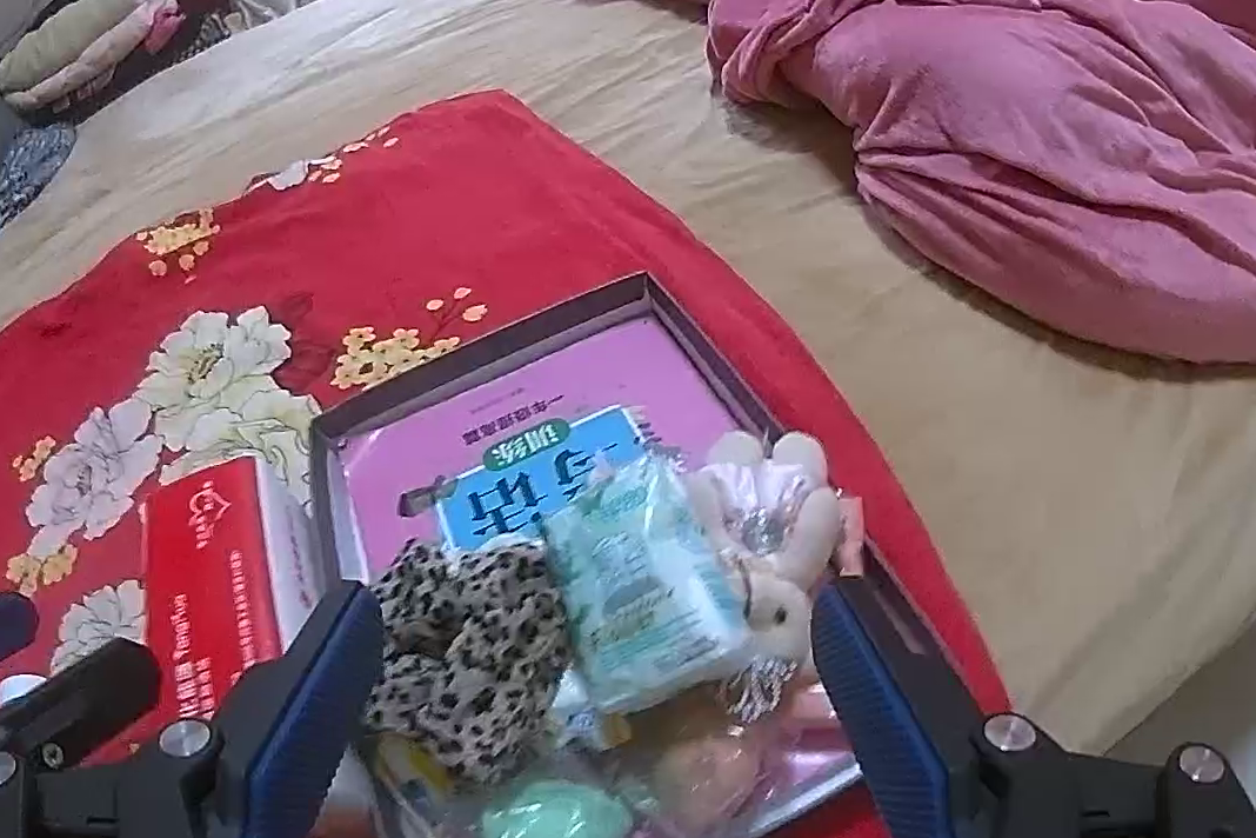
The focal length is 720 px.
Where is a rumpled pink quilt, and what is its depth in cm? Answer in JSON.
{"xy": [1057, 70], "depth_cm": 34.8}
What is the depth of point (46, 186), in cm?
112.4
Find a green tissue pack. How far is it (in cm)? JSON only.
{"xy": [646, 587], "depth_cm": 22.5}
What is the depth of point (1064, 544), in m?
0.292
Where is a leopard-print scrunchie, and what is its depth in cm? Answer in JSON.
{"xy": [469, 646], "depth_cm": 23.5}
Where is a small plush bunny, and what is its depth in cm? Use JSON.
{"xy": [775, 576], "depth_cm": 24.9}
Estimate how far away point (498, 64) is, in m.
0.852
